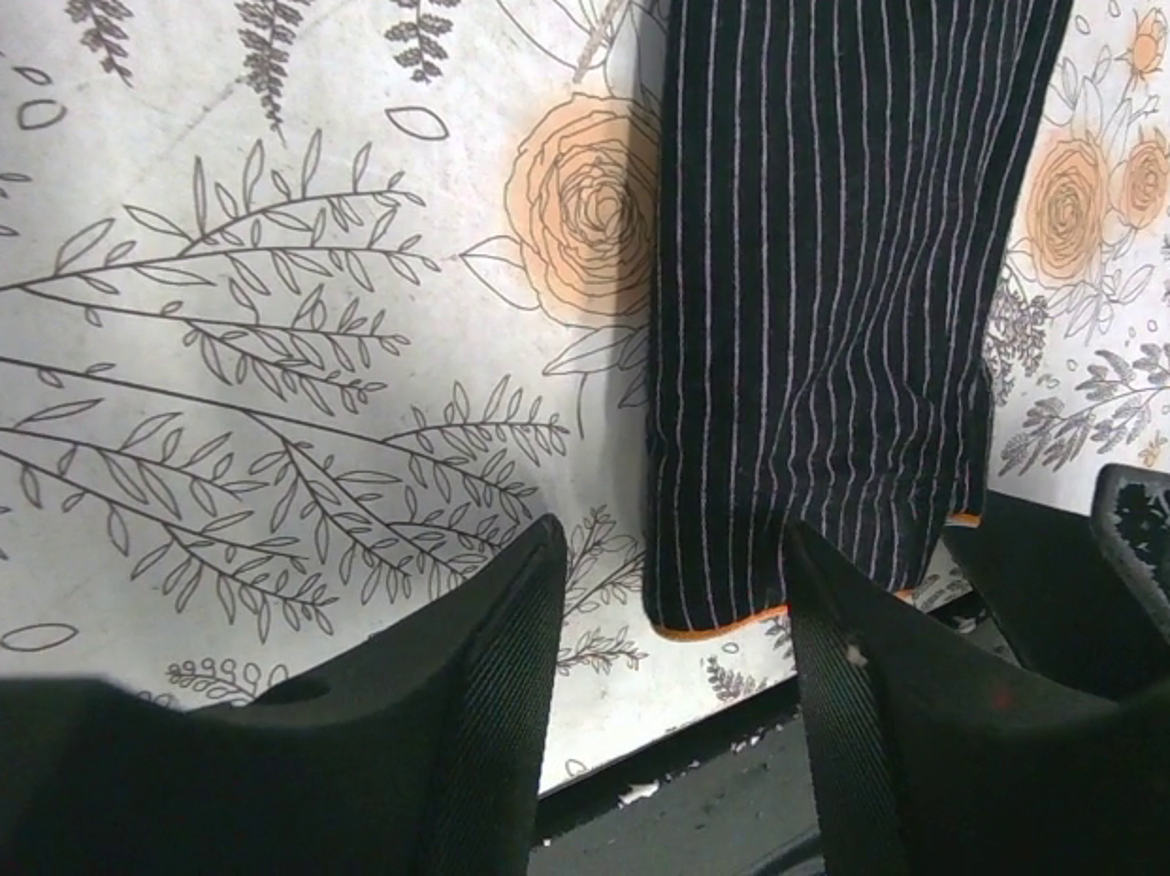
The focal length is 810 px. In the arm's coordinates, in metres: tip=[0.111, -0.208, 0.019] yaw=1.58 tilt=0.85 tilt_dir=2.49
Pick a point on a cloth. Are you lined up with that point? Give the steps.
Cloth: pixel (854, 93)
Spot straight below the gripper: (639, 514)
Offset right in the picture: about 0.047 m
Offset up in the picture: about 0.082 m
Picture right, in the arm's axes = (cos(yaw), sin(yaw)) = (cos(1.58), sin(1.58)) = (-0.009, 1.000)
Picture up, in the arm's axes = (-sin(yaw), cos(yaw)) = (-1.000, -0.009)
Move = offset right * picture right + offset up * picture up = 0.047 * (-0.009, 1.000) + 0.082 * (-1.000, -0.009) = (-0.082, 0.046) m
Goal = tip + move = (0.111, -0.208) + (-0.082, 0.046) = (0.029, -0.162) m
Length of the move = sqrt((-0.082)^2 + 0.046^2) = 0.094 m
Lined up (within 0.02 m)? 0.094 >= 0.02, so no
